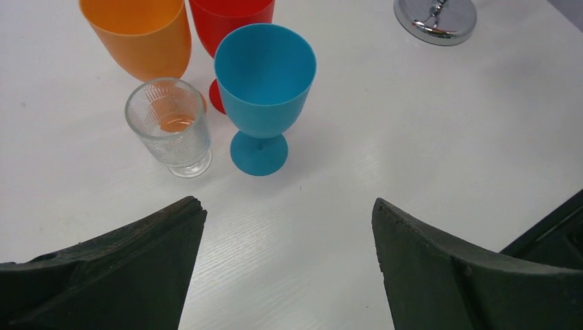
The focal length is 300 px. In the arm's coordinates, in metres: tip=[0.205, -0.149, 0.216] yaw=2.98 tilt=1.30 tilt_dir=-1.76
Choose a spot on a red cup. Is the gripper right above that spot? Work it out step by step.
Red cup: pixel (211, 18)
Going straight down, the gripper lands at: (270, 255)
Error right in the image ≈ -0.066 m
Error up in the image ≈ 0.177 m
Image right, in the arm's axes = (cos(yaw), sin(yaw)) = (cos(2.98), sin(2.98)) = (-0.987, 0.161)
Image up, in the arm's axes = (-sin(yaw), cos(yaw)) = (-0.161, -0.987)
Move = error right × image right + error up × image up = -0.066 × (-0.987, 0.161) + 0.177 × (-0.161, -0.987) = (0.037, -0.185) m
Target = tip + move = (0.205, -0.149) + (0.037, -0.185) = (0.242, -0.334) m
Length of the move = √(0.037² + (-0.185)²) = 0.189 m
Lined up (within 0.02 m)? 0.189 ≥ 0.02, so no
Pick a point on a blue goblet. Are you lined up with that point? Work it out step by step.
Blue goblet: pixel (264, 56)
Going straight down, the gripper lands at: (270, 255)
Error right in the image ≈ -0.018 m
Error up in the image ≈ 0.163 m
Image right, in the arm's axes = (cos(yaw), sin(yaw)) = (cos(2.98), sin(2.98)) = (-0.987, 0.161)
Image up, in the arm's axes = (-sin(yaw), cos(yaw)) = (-0.161, -0.987)
Move = error right × image right + error up × image up = -0.018 × (-0.987, 0.161) + 0.163 × (-0.161, -0.987) = (-0.008, -0.164) m
Target = tip + move = (0.205, -0.149) + (-0.008, -0.164) = (0.197, -0.313) m
Length of the move = √((-0.008)² + (-0.164)²) = 0.164 m
Lined up (within 0.02 m)? 0.164 ≥ 0.02, so no
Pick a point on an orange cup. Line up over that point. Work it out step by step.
Orange cup: pixel (140, 27)
Going straight down, the gripper lands at: (270, 255)
Error right in the image ≈ -0.143 m
Error up in the image ≈ 0.199 m
Image right, in the arm's axes = (cos(yaw), sin(yaw)) = (cos(2.98), sin(2.98)) = (-0.987, 0.161)
Image up, in the arm's axes = (-sin(yaw), cos(yaw)) = (-0.161, -0.987)
Move = error right × image right + error up × image up = -0.143 × (-0.987, 0.161) + 0.199 × (-0.161, -0.987) = (0.109, -0.219) m
Target = tip + move = (0.205, -0.149) + (0.109, -0.219) = (0.314, -0.368) m
Length of the move = √(0.109² + (-0.219)²) = 0.245 m
Lined up to begin with (within 0.02 m)? 0.245 ≥ 0.02, so no
